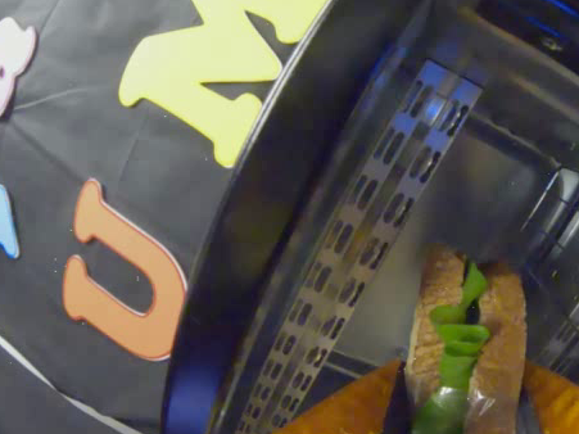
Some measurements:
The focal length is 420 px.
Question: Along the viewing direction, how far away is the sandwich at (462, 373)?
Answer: 10.8 centimetres

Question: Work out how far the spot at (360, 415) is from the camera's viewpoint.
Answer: 10.5 centimetres

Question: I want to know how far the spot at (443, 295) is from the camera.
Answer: 13.0 centimetres

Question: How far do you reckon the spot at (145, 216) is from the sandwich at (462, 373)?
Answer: 60.3 centimetres

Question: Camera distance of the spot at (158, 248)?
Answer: 65.0 centimetres

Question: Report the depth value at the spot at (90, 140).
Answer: 64.8 centimetres

